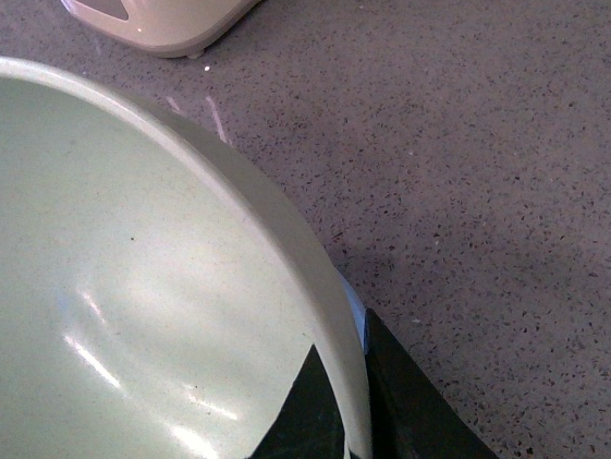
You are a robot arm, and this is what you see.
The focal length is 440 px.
- the spot at (413, 253)/the spot at (179, 20) farther from lens: spot at (179, 20)
- real distance the spot at (179, 20) to the spot at (353, 164) (centimetres): 15.2
- less depth (the spot at (81, 26) vs the spot at (353, 164)): spot at (353, 164)
